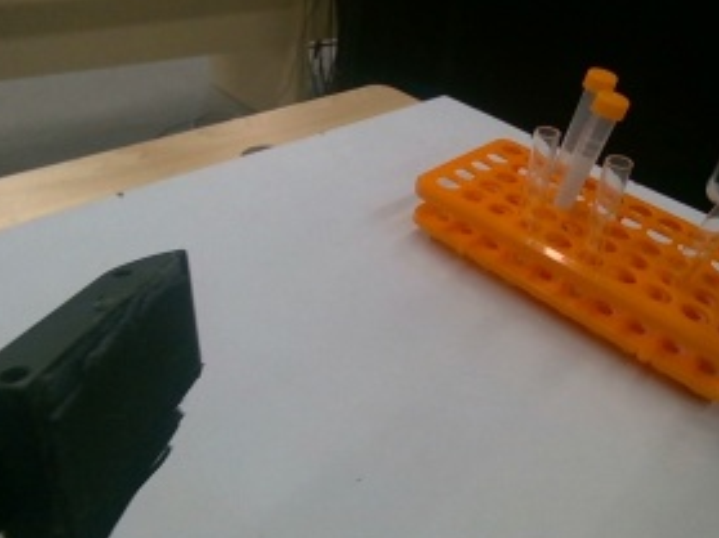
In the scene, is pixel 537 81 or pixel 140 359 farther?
pixel 537 81

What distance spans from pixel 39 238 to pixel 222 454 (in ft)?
0.689

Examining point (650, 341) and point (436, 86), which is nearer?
point (650, 341)

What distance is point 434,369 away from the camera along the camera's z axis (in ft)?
1.051

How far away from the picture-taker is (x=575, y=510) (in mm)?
258

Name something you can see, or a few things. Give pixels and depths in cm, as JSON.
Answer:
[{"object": "orange rack", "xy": [581, 269], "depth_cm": 33.1}]

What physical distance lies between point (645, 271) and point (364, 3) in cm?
125.7

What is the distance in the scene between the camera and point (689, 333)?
0.971 ft

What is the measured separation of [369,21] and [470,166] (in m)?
1.137

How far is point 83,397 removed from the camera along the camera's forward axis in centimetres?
6.6

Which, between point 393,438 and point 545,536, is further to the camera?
point 393,438

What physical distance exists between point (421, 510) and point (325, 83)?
1759mm

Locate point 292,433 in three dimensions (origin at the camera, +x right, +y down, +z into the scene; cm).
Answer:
(-3.2, 8.1, 27.9)

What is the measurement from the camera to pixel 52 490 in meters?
0.063

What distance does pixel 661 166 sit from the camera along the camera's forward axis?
1.053 metres

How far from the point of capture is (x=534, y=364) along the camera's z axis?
1.085ft

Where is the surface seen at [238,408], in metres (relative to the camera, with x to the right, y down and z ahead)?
(-0.060, 0.070, 0.288)

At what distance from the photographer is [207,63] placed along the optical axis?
223.3 cm
